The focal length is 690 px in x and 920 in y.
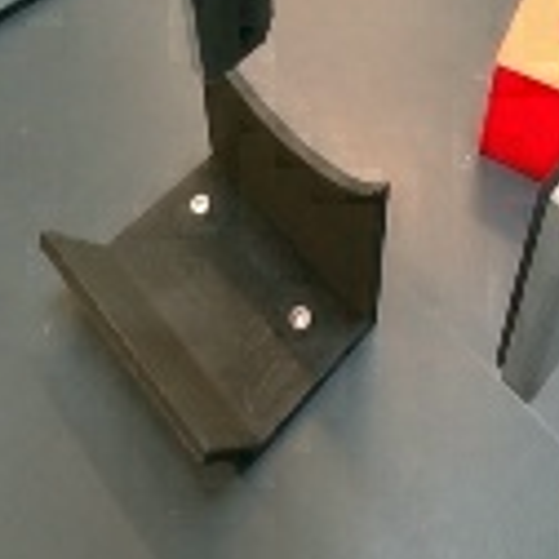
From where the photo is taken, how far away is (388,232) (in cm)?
36.6

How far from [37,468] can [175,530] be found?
0.220 ft

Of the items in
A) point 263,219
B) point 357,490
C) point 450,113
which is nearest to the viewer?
point 357,490

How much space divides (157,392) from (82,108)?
18.5 cm

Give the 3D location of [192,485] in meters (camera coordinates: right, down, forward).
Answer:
(-0.037, 0.068, 0.305)

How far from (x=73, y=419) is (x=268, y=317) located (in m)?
0.10

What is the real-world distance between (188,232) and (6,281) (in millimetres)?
94

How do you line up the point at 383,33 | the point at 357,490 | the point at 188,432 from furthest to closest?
the point at 383,33
the point at 357,490
the point at 188,432

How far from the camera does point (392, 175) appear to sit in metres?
0.39

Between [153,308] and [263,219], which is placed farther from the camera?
[263,219]

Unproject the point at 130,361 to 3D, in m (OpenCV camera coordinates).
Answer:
(-0.062, 0.026, 0.295)

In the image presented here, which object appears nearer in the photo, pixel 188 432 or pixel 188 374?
pixel 188 432

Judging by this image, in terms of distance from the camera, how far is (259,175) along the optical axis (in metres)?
0.35

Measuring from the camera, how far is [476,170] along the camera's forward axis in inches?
15.16

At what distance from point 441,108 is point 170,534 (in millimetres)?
241

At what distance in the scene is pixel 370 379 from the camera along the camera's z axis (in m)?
0.33

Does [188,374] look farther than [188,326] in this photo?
No

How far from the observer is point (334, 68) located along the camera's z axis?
428 mm

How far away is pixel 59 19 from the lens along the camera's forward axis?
45.9 cm

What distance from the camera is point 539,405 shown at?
0.31 m

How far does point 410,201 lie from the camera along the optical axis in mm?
376

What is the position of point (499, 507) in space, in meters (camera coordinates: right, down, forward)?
(0.096, 0.075, 0.293)

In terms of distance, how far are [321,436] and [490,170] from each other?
0.519 feet
